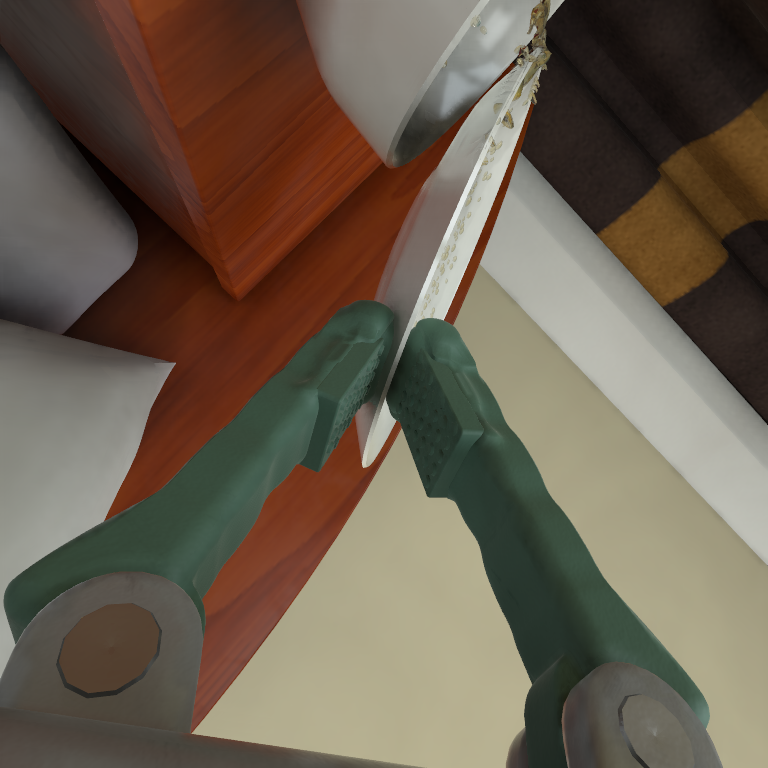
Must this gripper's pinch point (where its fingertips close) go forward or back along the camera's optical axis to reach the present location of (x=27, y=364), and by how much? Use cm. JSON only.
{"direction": "forward", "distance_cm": 4.8}

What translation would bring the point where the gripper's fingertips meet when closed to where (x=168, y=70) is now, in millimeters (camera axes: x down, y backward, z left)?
(-83, -7, 65)

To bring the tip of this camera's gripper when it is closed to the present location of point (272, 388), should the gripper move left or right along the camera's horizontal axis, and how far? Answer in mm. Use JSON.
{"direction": "left", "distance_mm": 24}

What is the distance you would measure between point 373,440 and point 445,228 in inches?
4.23

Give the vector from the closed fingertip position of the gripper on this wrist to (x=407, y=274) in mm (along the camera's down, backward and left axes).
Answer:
(-19, 15, -4)

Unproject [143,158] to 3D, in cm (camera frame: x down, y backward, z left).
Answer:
(-13.5, -29.2, 14.5)

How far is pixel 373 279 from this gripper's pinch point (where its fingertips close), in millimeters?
371

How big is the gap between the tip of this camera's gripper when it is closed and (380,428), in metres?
0.081

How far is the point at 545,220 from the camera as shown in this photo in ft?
2.095

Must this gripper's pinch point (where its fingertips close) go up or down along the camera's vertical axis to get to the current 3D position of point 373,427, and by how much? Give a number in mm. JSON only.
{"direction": "down", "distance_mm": 21}

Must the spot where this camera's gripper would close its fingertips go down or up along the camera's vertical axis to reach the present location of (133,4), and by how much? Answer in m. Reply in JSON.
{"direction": "up", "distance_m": 0.083}

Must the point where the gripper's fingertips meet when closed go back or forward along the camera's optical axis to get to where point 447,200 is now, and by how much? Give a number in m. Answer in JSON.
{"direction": "back", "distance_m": 0.021}

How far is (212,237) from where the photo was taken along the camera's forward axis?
285 mm

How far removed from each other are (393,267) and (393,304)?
16 mm

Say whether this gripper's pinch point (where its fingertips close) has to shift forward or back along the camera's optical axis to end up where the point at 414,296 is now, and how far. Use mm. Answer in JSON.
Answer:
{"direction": "back", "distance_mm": 21}

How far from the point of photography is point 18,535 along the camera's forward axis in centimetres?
16.5

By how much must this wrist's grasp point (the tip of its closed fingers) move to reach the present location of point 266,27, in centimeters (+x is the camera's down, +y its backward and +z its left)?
(-11.2, -2.9, 4.2)

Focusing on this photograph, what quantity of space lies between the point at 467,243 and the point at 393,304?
0.136 meters

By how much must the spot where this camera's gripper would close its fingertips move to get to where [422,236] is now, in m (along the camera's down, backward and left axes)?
(-0.027, 0.017, -0.007)

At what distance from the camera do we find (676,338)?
0.682 meters
